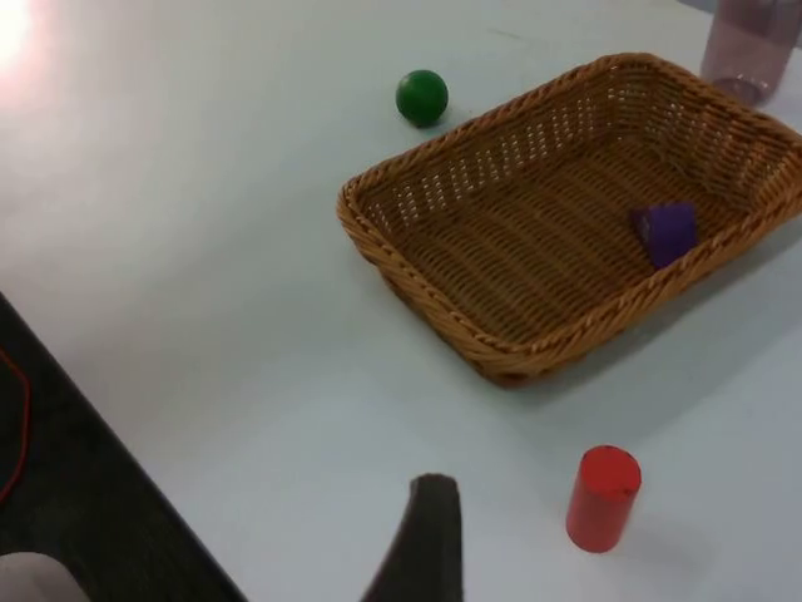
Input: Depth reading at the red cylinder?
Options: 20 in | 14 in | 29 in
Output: 14 in
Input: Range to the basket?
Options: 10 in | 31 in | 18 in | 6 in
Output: 18 in
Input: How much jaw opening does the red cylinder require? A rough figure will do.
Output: 1 in
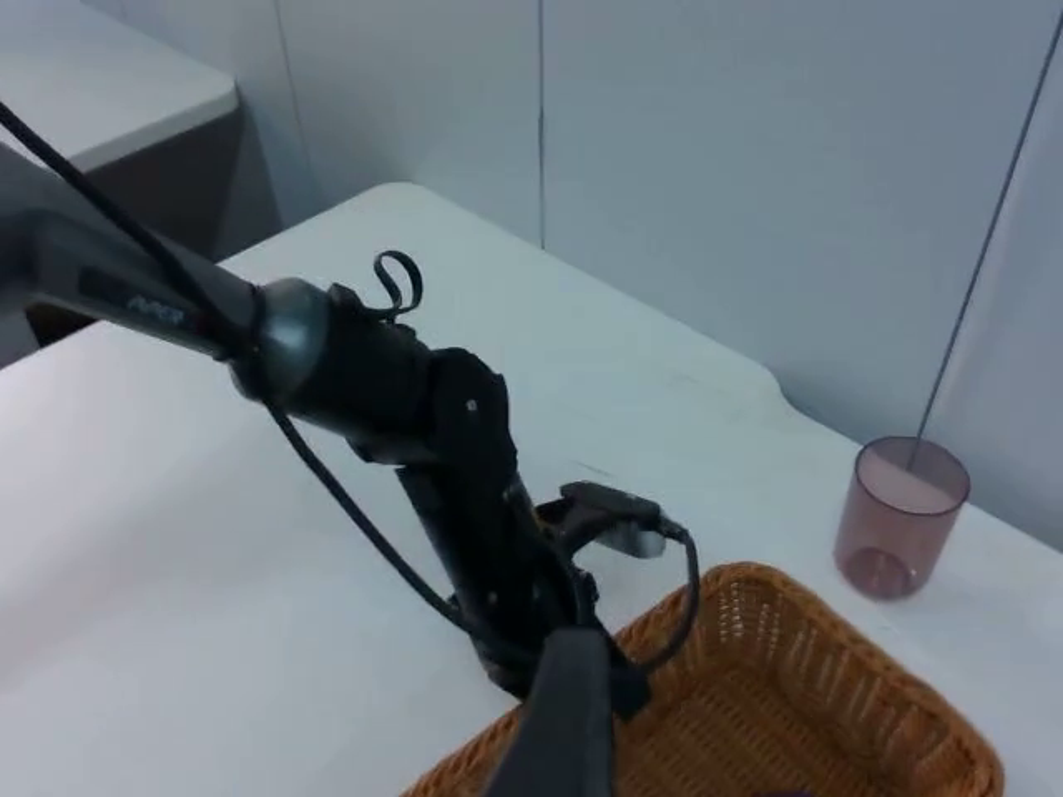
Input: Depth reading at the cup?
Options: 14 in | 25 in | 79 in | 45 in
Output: 25 in
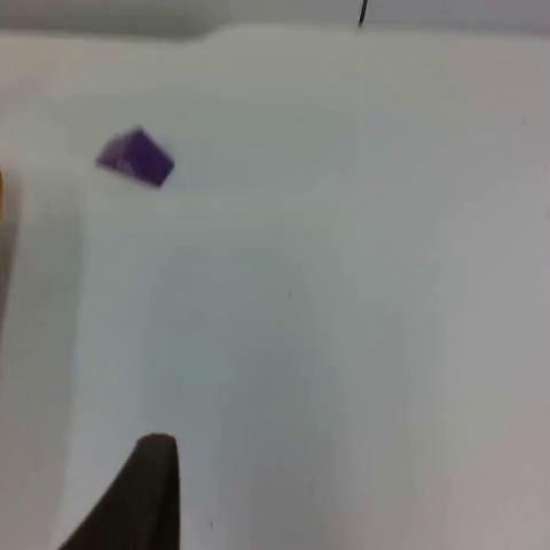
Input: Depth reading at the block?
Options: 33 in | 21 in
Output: 21 in
